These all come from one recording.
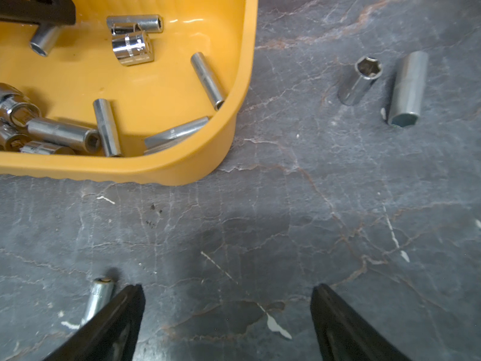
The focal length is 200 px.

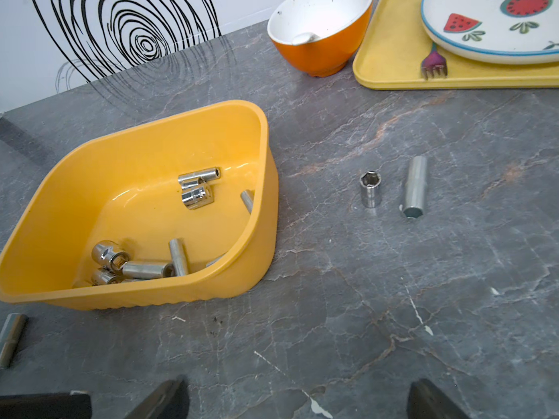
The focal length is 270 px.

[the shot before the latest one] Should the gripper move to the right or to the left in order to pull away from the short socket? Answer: right
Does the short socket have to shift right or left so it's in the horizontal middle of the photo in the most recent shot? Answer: left
